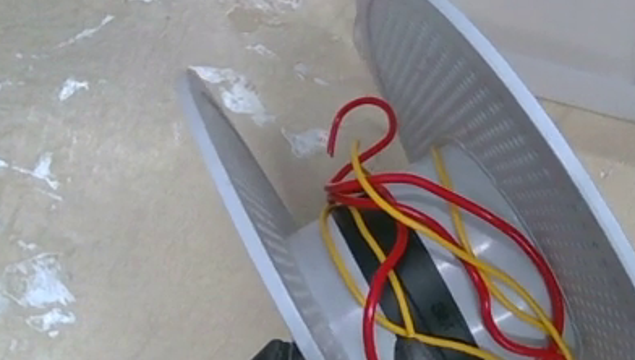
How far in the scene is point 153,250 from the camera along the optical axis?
1.059ft

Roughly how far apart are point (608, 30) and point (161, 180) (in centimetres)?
22.7

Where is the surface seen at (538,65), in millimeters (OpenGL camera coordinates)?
(105, 54, -325)

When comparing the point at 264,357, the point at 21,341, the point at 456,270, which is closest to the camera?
the point at 264,357

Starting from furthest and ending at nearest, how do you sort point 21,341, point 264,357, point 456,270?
point 21,341, point 456,270, point 264,357

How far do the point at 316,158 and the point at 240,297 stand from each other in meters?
0.074

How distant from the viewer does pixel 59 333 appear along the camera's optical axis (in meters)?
0.319

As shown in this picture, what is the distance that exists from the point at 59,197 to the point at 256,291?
9.7cm

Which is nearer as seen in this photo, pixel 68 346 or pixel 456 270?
pixel 456 270

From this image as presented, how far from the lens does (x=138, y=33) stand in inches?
12.77

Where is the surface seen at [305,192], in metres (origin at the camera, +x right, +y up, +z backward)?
(-0.005, -0.006, -0.328)

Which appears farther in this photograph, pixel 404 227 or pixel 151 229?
pixel 151 229

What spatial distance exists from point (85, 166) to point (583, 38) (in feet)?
0.797

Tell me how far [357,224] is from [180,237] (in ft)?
0.502

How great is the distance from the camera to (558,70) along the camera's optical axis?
1.075 feet

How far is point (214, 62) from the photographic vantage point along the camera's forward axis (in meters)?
0.327

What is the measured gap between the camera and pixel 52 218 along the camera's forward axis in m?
0.320

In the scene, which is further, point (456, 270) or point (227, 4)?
point (227, 4)

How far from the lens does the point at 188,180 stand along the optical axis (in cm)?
32.5

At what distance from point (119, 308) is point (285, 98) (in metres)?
0.122

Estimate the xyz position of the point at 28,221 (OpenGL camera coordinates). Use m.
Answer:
(-0.127, -0.019, -0.319)

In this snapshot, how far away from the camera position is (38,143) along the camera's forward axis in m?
0.320

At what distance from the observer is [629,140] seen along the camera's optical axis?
1.119ft
